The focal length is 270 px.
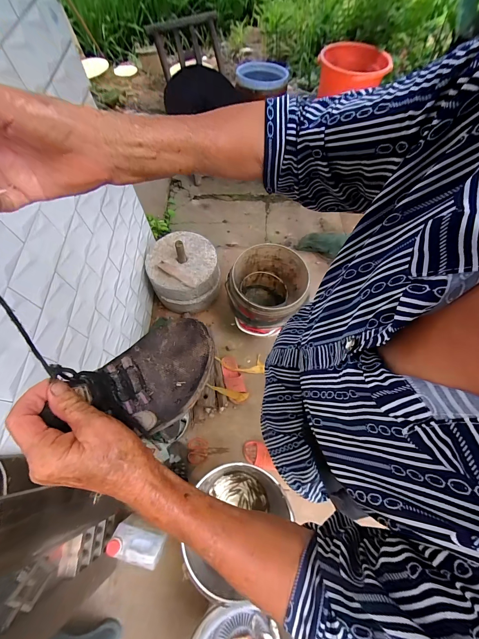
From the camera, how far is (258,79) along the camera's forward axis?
5.568 ft

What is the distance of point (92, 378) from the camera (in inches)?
9.75

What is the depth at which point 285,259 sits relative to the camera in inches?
44.58

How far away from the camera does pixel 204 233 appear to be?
169.6 cm

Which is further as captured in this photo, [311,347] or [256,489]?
[256,489]

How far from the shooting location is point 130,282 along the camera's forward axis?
107.6 cm

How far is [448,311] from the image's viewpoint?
0.520 feet

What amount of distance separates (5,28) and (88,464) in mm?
787

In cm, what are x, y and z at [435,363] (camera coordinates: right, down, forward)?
(11.7, 2.6, 16.1)

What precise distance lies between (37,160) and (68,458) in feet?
0.765

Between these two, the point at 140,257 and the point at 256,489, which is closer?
the point at 256,489

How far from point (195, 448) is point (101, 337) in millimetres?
584

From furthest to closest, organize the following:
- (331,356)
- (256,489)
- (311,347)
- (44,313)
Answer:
(256,489) → (44,313) → (311,347) → (331,356)

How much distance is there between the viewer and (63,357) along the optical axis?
0.672m

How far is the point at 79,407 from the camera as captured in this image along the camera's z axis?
0.215m

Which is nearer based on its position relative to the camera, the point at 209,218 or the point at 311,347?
the point at 311,347

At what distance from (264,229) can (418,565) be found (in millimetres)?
1660

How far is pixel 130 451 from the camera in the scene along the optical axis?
0.215 metres

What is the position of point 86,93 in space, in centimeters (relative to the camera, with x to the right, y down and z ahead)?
(-40.5, -59.7, 71.2)

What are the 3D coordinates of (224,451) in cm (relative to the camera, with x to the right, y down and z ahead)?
(-6.1, 53.7, 109.5)

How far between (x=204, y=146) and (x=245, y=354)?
1.058 metres

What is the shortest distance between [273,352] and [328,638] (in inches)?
11.56

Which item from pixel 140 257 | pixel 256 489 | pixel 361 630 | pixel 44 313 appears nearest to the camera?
pixel 361 630
